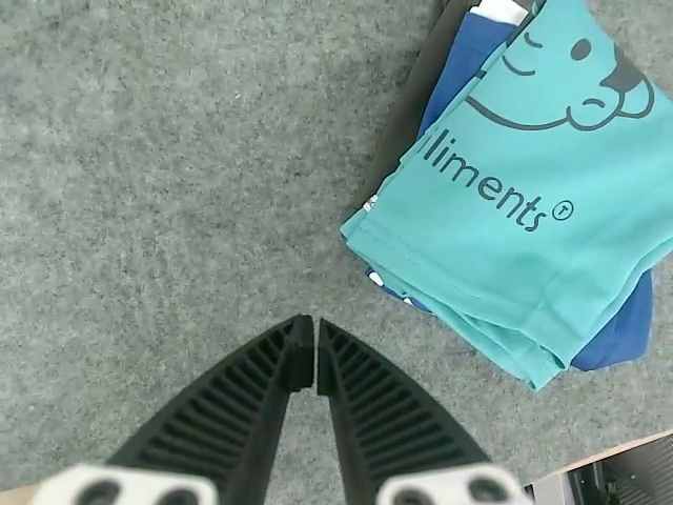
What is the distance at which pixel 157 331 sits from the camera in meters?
0.269

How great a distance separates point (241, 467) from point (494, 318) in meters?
0.178

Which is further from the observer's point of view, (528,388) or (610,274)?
(528,388)

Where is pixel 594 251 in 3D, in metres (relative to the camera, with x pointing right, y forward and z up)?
(0.130, 0.250, 0.001)

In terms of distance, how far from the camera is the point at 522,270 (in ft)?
0.819

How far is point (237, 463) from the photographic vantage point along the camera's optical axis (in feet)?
0.268

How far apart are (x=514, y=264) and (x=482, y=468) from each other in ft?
0.616

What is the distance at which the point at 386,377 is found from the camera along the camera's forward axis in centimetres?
10.7

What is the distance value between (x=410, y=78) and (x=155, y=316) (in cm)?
20.5

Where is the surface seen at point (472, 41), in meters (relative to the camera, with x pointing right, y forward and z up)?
(0.067, 0.254, 0.113)

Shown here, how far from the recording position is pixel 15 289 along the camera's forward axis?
25.2 cm

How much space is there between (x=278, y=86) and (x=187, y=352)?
0.532ft

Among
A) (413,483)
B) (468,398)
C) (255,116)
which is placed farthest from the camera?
(468,398)

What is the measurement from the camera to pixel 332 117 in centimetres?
28.5

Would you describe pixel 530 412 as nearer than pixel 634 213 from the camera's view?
No

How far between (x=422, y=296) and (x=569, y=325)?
0.074 meters

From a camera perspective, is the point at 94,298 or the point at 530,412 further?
the point at 530,412

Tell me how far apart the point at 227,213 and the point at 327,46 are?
114 millimetres

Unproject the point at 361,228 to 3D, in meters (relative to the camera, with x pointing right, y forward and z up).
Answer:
(0.008, 0.252, 0.013)

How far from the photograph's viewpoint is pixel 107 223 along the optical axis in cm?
26.1

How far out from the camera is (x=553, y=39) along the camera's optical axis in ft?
0.769

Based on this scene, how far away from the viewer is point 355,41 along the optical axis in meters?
0.285

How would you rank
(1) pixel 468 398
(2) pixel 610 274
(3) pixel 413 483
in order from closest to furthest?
(3) pixel 413 483, (2) pixel 610 274, (1) pixel 468 398
